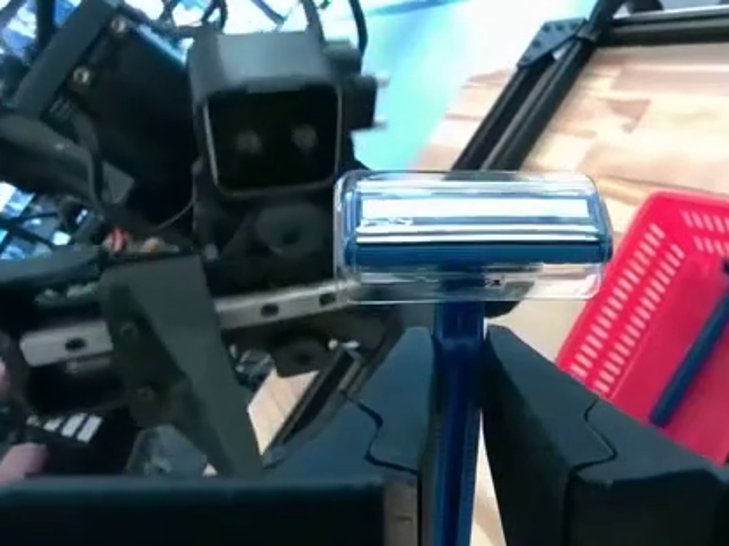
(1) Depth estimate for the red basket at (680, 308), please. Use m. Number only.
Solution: 0.364
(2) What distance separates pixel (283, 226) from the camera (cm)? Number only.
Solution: 20.3
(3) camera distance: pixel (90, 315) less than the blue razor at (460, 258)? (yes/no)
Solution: No
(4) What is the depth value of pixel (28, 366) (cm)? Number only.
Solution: 18.9
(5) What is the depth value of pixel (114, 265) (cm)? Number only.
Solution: 18.5
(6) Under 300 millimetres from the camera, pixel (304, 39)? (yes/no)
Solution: Yes
